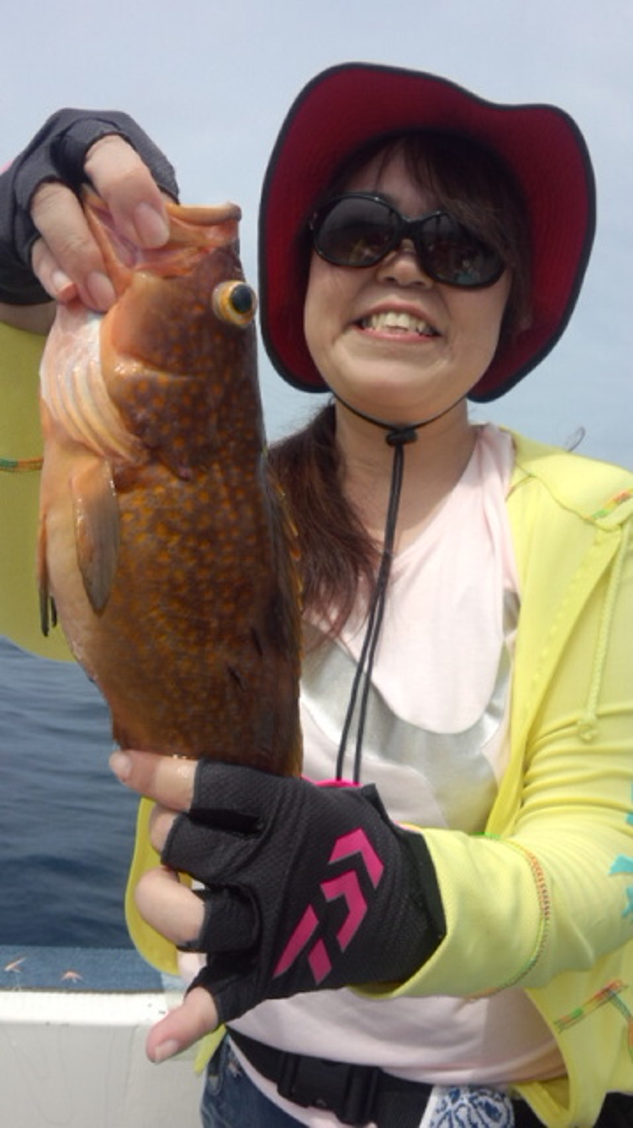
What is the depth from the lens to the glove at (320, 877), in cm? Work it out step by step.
Edge pixels: (161, 859), (431, 859)
Physical size parallel to the image plane ≈ 12.0 cm
Size in the image = 431 - 161 = 270 px
Focal length ≈ 840 px
Depth = focal length × physical size / size in the image = 840 × 12.0 / 270 = 37.3 cm
